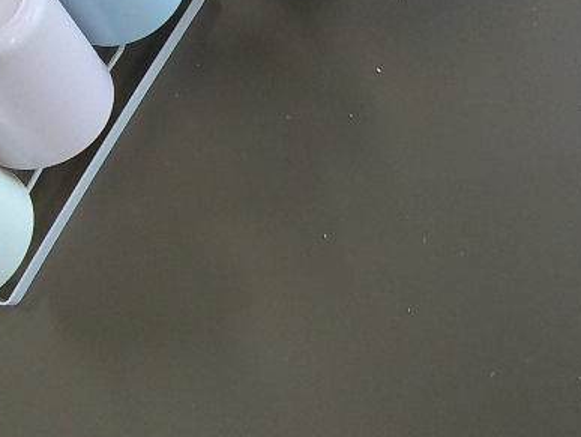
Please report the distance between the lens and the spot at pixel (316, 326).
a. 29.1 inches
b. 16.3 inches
b
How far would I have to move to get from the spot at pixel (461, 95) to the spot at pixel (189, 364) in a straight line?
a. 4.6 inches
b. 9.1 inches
b
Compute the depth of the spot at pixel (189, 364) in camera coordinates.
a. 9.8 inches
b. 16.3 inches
b
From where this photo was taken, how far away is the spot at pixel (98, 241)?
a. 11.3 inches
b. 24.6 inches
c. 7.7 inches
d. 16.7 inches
d
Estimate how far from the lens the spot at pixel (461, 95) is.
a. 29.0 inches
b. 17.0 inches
b
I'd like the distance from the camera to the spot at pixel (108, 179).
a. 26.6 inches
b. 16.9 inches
b
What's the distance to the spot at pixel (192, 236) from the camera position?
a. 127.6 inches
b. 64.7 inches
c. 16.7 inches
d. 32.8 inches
c
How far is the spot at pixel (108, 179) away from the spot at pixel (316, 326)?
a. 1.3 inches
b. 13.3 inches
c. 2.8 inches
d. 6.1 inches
d
